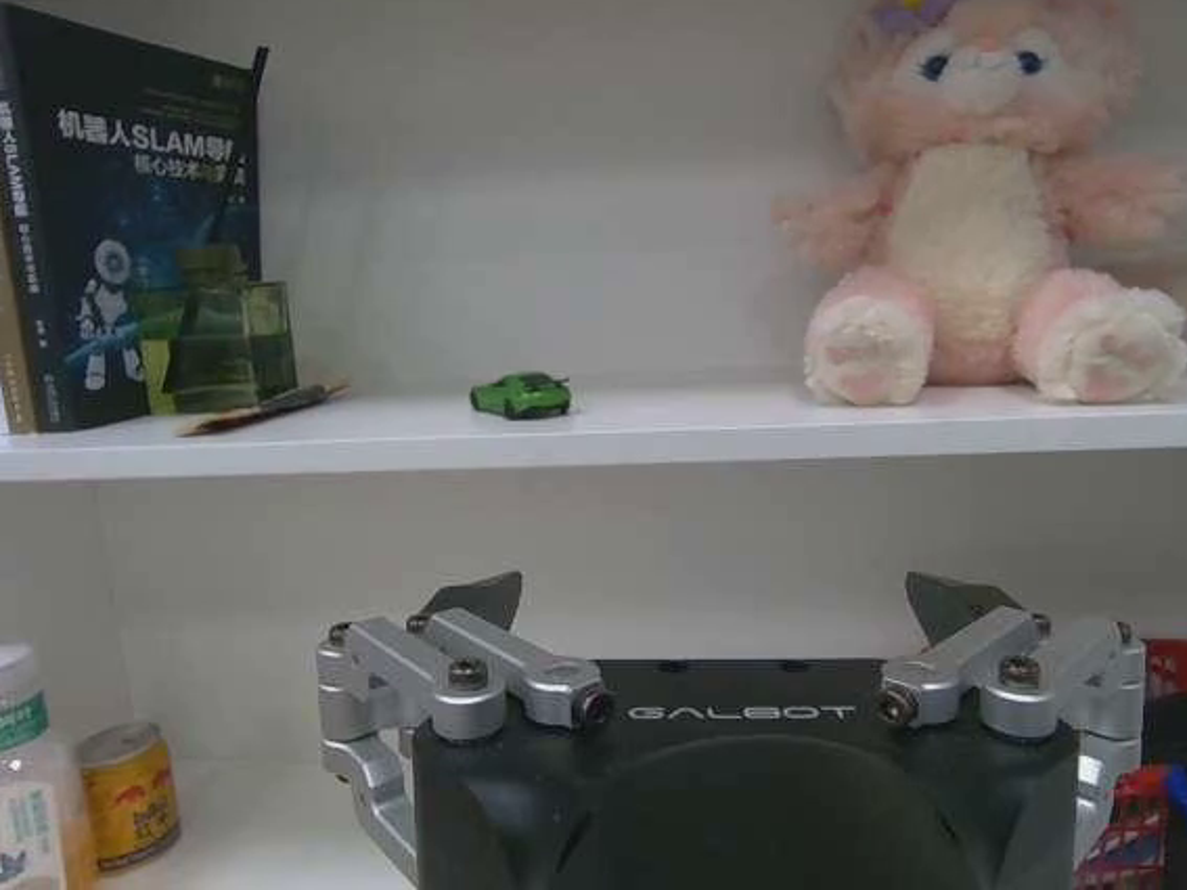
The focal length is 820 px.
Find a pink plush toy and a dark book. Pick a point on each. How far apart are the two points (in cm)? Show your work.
Pink plush toy: at (974, 99), depth ≈ 49.7 cm
Dark book: at (118, 126), depth ≈ 54.9 cm
Difference across the image ≈ 55.7 cm
Depth difference = 54.9 − 49.7 = 5.2 cm
Straight-line distance = √(difference across the image² + depth difference²) = √(55.7² + 5.2²) = 55.9 cm
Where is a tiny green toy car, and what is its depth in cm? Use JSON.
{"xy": [524, 396], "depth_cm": 47.1}
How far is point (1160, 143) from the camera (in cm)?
59.8
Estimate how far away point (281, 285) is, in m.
0.588
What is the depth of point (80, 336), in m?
0.523
